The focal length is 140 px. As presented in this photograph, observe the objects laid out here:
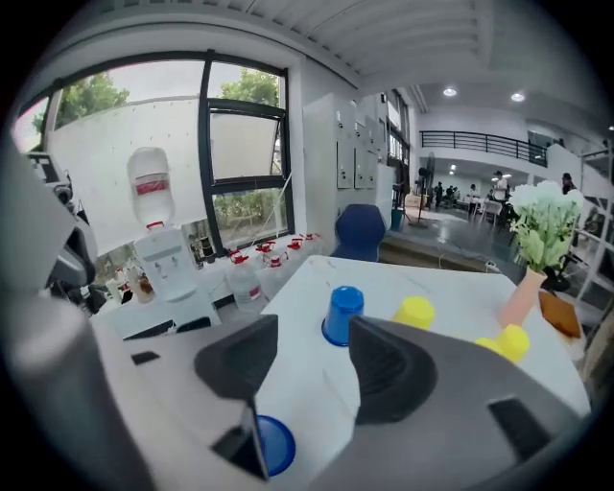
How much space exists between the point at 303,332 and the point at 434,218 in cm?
436.7

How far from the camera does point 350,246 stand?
133.9cm

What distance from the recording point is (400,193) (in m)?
2.799

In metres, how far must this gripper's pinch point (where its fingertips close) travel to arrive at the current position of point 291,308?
0.187

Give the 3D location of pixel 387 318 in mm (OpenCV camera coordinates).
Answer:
(138, 139, 232)

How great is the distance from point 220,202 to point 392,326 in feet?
5.410

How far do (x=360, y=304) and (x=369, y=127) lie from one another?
199.3 cm

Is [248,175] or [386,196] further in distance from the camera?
[386,196]

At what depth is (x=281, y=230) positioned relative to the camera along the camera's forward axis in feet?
6.316

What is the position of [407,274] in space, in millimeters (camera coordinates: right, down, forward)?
(258, 84, 347)

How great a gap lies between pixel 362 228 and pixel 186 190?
5.238 feet

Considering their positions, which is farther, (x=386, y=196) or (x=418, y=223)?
(x=418, y=223)

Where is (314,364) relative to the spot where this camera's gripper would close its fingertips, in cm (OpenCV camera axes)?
(1.0, 11.8, 6.2)

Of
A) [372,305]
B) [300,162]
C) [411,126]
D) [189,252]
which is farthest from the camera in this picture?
[411,126]

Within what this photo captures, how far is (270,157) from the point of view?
63.23 inches

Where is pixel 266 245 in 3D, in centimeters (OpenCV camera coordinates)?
(-40.6, 2.0, 125.1)

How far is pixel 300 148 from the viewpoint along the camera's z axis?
55.46 inches

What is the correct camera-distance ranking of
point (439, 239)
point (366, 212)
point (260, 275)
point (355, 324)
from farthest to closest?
1. point (439, 239)
2. point (366, 212)
3. point (260, 275)
4. point (355, 324)

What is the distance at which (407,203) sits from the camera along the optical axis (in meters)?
4.065

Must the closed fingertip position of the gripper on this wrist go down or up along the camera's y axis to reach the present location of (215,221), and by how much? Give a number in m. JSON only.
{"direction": "up", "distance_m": 0.272}

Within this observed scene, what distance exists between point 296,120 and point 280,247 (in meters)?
1.417

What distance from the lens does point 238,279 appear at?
1.049 meters

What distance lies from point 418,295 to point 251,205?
172.6cm

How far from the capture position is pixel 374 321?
9.1 centimetres

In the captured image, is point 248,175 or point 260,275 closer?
point 260,275

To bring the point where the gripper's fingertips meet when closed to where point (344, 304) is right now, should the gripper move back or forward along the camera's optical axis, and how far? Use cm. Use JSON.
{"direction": "forward", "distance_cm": 7.5}

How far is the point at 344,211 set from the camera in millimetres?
1304
